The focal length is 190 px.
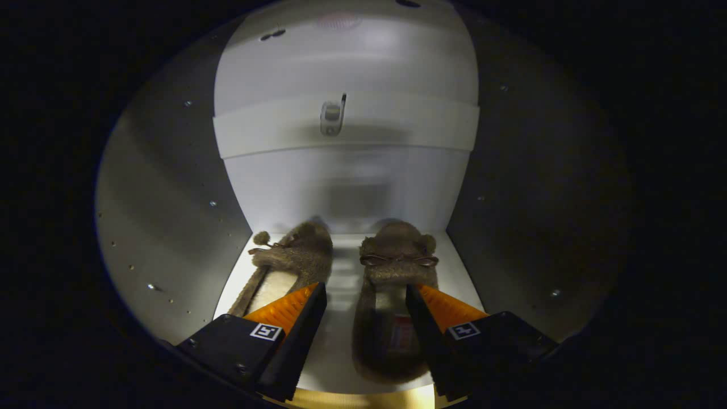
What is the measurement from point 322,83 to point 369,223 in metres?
0.235

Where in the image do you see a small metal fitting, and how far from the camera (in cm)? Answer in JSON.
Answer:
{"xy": [332, 116], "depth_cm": 18.3}

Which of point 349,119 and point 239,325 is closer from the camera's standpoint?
point 239,325

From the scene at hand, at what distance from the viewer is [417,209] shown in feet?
0.912

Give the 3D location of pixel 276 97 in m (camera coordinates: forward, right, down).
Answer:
(0.157, -0.108, -0.153)

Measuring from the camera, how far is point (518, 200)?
140 millimetres

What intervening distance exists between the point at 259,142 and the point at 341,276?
229mm

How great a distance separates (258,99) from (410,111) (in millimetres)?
185

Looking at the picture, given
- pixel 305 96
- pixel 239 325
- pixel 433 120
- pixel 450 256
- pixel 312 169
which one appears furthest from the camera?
pixel 450 256

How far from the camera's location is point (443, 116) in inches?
7.20

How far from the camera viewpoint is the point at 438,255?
0.263 metres

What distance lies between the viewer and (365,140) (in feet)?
0.671

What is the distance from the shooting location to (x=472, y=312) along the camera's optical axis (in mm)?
80

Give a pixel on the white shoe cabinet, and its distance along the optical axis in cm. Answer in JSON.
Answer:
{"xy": [346, 187], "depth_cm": 24.7}

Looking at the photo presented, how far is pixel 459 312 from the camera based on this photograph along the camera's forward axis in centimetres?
8.3

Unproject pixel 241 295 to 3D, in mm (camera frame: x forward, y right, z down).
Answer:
(137, -128, 97)

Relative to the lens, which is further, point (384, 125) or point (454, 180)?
point (454, 180)

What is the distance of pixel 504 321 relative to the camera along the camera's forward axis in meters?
0.055

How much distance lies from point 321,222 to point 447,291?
0.218 m
